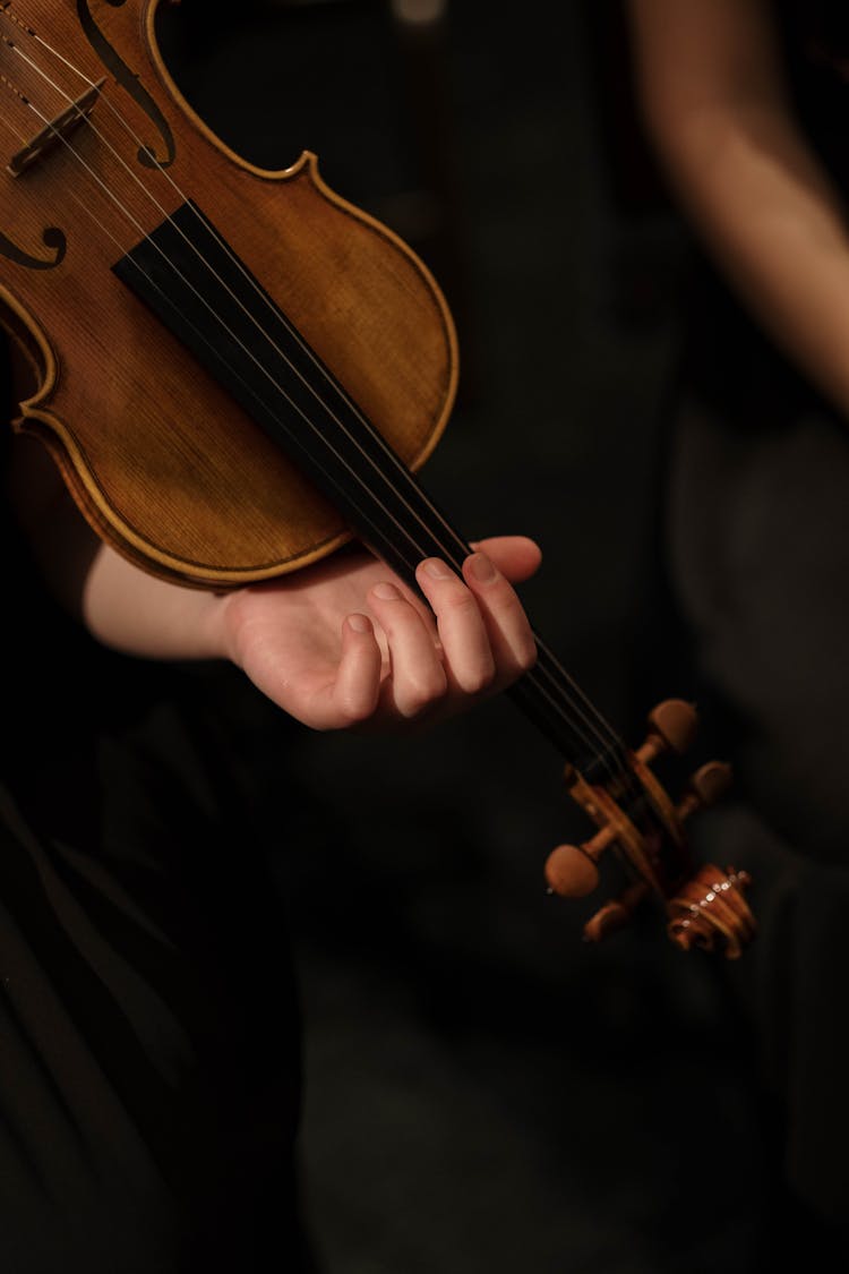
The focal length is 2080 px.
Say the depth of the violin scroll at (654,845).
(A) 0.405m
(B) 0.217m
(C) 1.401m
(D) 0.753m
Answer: D
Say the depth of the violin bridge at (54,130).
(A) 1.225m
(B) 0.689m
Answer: B
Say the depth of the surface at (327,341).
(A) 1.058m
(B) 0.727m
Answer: B
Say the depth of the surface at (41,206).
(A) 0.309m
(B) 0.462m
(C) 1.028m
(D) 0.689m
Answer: D
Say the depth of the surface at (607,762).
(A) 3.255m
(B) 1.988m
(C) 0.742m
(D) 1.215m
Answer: C
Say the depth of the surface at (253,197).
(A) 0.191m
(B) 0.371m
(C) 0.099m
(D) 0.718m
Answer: D
